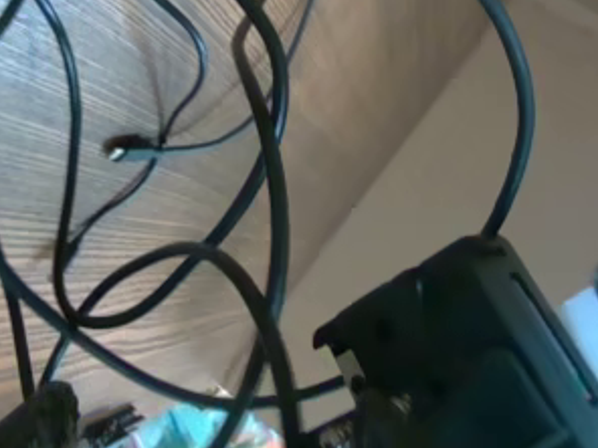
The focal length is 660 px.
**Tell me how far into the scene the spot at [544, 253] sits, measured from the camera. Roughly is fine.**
38 inches

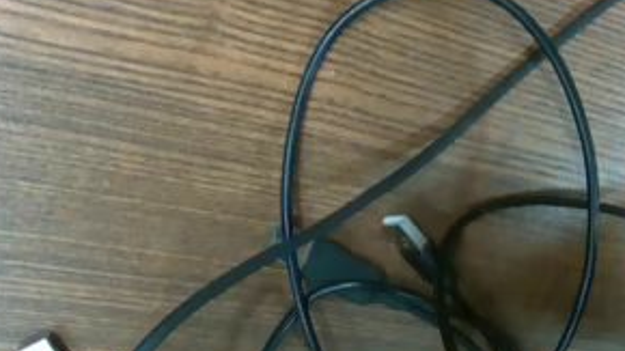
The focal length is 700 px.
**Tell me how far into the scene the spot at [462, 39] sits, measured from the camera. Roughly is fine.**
9 inches

